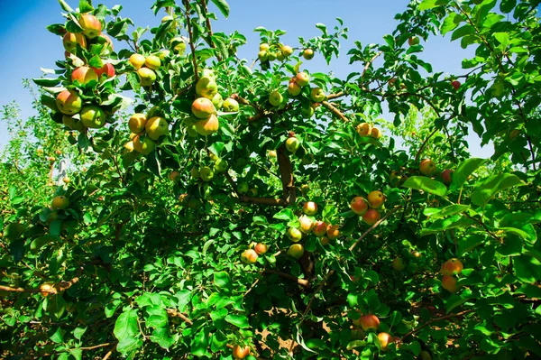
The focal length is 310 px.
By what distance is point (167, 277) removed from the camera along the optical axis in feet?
6.22

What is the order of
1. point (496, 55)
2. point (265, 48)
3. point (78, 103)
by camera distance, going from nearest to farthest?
point (78, 103) → point (496, 55) → point (265, 48)

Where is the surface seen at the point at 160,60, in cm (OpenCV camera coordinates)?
(-50, -55, 143)

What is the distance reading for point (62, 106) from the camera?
1.19 meters

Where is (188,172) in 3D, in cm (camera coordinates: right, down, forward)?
(-70, -6, 270)

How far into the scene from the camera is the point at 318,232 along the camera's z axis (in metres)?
2.01

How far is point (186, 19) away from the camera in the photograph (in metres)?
1.26

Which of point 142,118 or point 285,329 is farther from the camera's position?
point 285,329

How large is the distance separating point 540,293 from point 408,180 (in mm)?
630

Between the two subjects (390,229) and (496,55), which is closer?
(496,55)

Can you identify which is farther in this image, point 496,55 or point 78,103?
point 496,55

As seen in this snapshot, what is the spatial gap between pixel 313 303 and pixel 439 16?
2.54m

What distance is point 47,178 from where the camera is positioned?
18.4ft

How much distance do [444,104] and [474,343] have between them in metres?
1.59

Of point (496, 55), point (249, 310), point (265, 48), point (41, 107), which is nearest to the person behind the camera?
point (496, 55)

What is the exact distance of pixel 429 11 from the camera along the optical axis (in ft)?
8.51

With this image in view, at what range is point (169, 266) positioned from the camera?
2141 mm

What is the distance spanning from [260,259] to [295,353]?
0.77 metres

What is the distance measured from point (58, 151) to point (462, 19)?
820 cm

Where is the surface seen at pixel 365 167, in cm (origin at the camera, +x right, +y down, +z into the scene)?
(57, -8, 188)

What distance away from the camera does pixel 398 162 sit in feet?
6.20

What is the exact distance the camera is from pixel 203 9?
143 centimetres

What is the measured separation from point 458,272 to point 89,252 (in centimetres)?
244
